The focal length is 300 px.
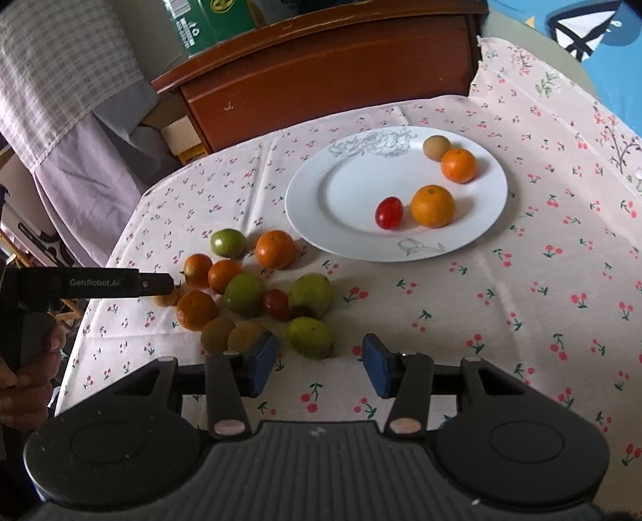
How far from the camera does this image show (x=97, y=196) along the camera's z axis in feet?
1.695

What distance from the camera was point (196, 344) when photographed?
0.213 m

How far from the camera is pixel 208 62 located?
315 mm

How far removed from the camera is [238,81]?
0.353 metres

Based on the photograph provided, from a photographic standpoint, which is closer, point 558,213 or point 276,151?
point 558,213

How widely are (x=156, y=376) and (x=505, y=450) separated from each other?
0.093 m

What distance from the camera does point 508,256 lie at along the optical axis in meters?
0.181

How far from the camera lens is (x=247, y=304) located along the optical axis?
0.676 feet

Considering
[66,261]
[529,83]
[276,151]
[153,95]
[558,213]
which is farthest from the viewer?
[66,261]

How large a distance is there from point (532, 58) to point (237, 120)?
0.410 meters

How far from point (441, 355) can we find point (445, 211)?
3.99 inches

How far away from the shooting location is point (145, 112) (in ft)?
1.738

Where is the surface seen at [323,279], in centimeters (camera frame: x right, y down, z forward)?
(0.4, 0.6, 19.6)

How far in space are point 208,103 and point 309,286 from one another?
35.8cm

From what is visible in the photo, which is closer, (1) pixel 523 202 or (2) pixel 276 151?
(1) pixel 523 202

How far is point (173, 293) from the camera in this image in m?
0.244

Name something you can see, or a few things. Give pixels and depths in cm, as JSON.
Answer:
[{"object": "plate", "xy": [341, 192], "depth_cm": 27.4}]

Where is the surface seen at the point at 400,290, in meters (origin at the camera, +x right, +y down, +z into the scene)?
(0.055, 0.014, 0.192)
